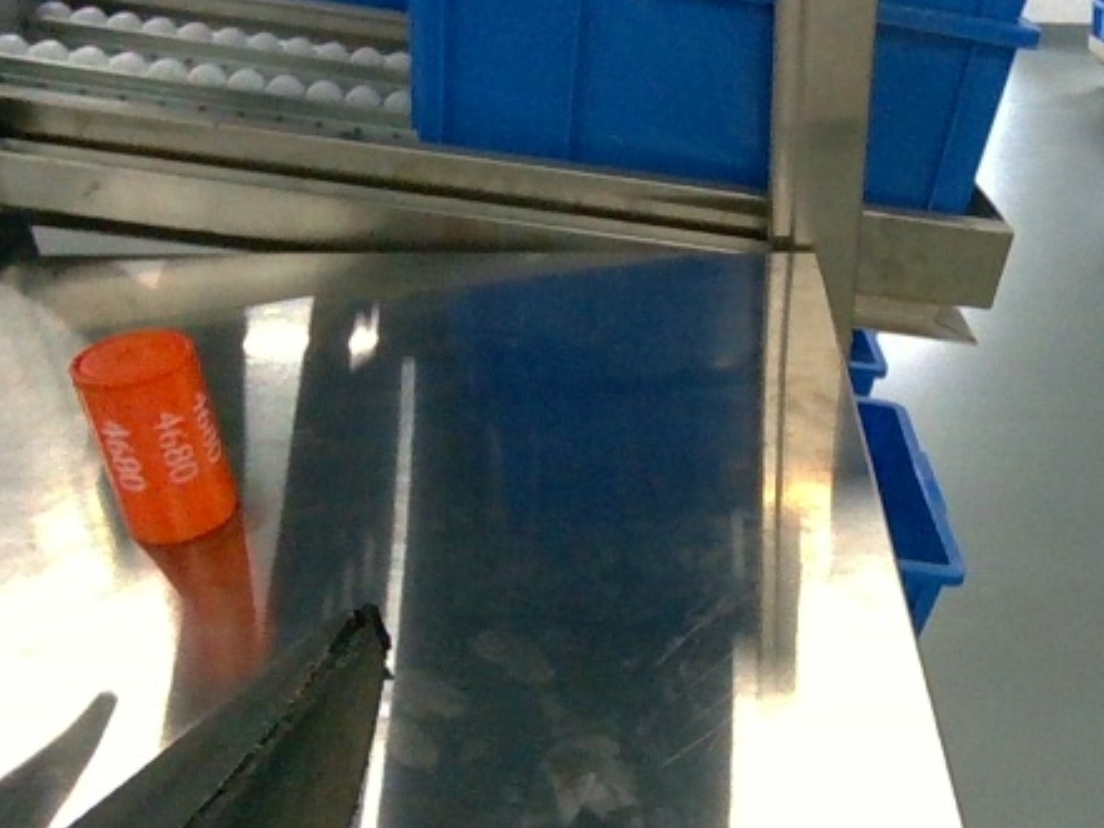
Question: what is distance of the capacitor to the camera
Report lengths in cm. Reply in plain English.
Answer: Close to 41.7 centimeters.

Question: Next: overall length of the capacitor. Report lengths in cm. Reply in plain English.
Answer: Somewhere around 9.5 centimeters.

